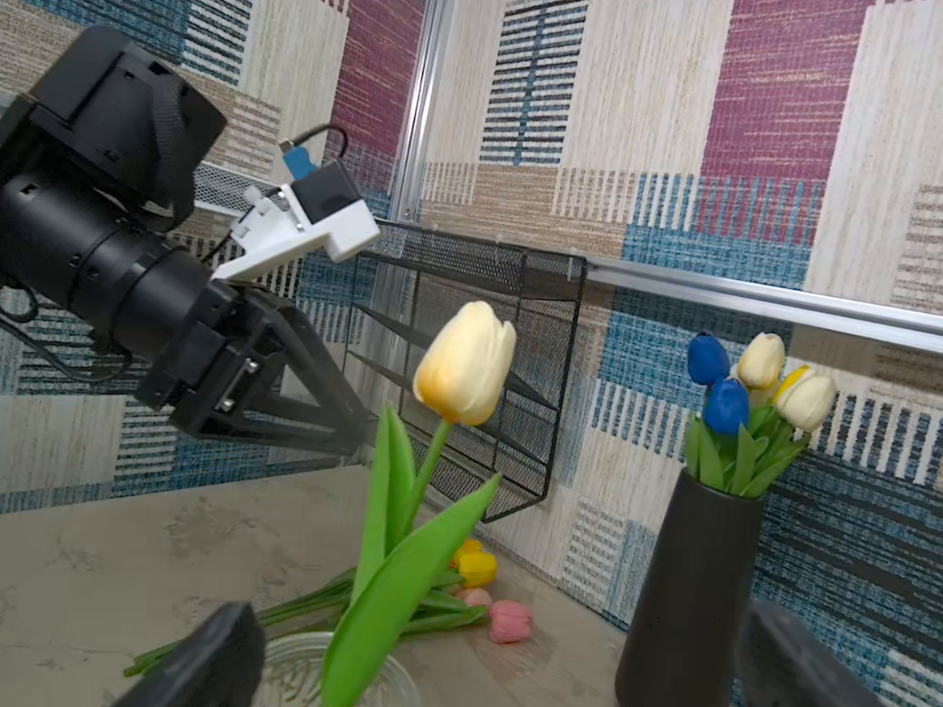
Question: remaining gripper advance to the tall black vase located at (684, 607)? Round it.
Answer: 0.25 metres

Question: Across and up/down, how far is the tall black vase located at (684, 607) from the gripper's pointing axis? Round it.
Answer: 0.16 metres to the right / 0.32 metres down

